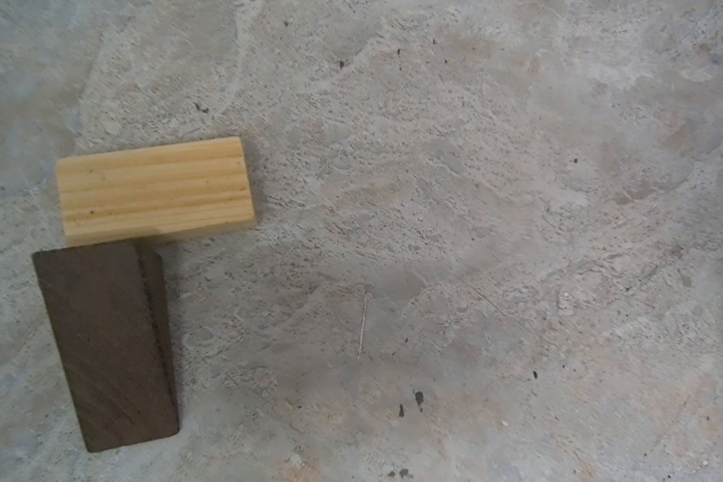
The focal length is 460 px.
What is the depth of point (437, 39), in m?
0.20
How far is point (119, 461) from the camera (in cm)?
15.8
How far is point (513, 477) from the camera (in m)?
0.18
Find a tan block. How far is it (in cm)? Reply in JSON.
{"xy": [155, 191], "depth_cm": 15.8}
